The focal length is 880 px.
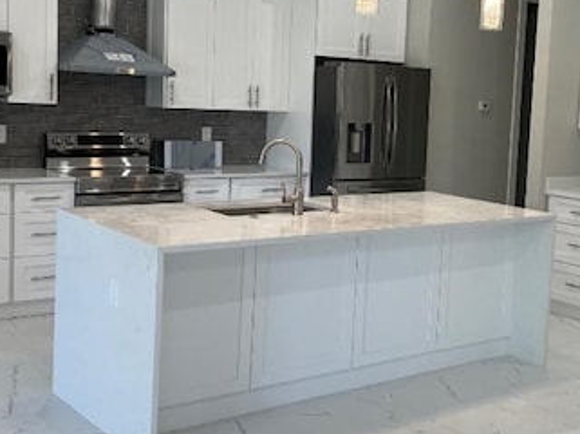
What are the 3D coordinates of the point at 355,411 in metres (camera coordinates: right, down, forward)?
(0.31, 0.90, 4.12)

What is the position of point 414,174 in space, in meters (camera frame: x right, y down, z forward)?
(0.97, -0.33, 6.75)

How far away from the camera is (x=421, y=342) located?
4572mm

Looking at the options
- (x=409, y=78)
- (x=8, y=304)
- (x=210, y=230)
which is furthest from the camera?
(x=409, y=78)

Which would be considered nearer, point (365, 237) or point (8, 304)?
point (365, 237)

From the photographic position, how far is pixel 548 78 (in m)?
5.92

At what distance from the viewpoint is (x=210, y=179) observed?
6.18 metres

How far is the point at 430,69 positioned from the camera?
6807 millimetres

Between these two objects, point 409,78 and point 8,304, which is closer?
point 8,304

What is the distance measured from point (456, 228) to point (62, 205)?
2538 mm

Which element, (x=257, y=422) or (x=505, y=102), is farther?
(x=505, y=102)

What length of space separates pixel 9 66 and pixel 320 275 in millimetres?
2613

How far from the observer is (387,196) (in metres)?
5.02

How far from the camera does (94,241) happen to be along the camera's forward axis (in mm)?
3766

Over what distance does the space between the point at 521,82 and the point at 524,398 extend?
12.4 ft

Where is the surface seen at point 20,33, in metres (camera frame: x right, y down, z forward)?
(-1.65, -1.14, 5.60)

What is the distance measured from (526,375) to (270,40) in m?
3.26

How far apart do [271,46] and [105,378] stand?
355 centimetres

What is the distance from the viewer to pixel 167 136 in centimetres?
659

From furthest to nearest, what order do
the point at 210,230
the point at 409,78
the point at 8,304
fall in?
the point at 409,78 > the point at 8,304 > the point at 210,230

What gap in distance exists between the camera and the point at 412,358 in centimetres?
458

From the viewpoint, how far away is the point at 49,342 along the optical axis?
16.7ft

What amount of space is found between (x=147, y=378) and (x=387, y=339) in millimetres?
1422
